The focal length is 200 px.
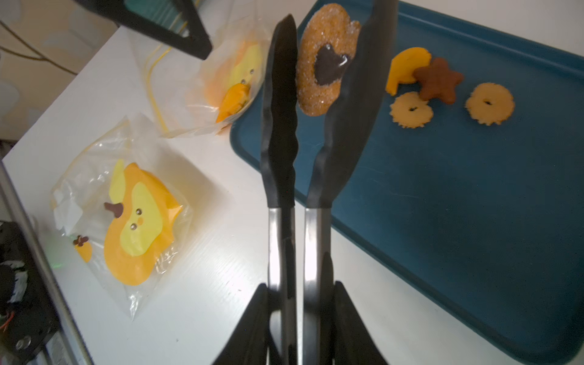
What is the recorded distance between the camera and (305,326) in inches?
2.97

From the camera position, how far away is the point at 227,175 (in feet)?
0.888

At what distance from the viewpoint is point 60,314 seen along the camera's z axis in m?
0.278

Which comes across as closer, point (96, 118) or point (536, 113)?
point (536, 113)

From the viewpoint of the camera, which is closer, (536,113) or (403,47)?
(536,113)

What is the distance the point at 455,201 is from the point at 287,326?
21.0cm

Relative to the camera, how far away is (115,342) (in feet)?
0.829

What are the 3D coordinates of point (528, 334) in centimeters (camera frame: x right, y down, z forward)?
(19.7, 12.3, 17.3)

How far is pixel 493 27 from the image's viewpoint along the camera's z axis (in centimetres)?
24.4

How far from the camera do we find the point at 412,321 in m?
0.194

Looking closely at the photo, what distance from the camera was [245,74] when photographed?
0.294 metres

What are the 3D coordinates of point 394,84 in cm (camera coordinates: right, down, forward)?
(11.4, -10.4, 23.9)

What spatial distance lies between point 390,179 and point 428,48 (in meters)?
0.165

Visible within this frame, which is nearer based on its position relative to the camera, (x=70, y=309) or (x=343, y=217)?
(x=343, y=217)

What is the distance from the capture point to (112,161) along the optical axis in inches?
10.49

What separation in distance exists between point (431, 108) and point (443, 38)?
98 mm

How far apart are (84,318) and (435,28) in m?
0.571
